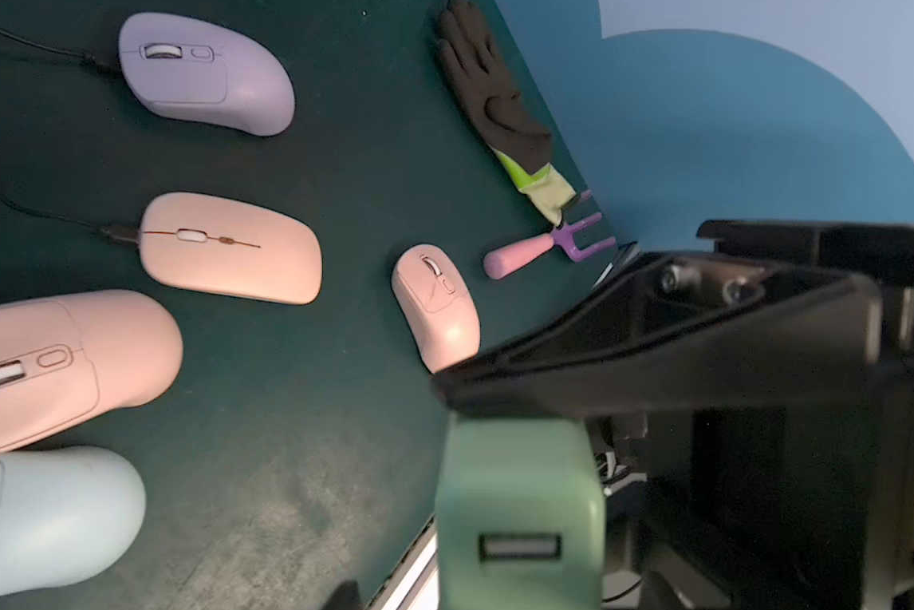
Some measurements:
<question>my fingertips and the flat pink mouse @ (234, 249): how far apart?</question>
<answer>290 mm</answer>
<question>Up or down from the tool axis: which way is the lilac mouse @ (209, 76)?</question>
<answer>Up</answer>
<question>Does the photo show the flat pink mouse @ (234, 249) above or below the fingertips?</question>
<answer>Above</answer>
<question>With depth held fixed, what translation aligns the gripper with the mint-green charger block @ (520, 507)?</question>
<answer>Right 3 mm, up 20 mm</answer>
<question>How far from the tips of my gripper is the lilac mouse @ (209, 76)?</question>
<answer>340 mm</answer>
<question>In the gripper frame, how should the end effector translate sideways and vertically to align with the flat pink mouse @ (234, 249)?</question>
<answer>Left 162 mm, down 45 mm</answer>
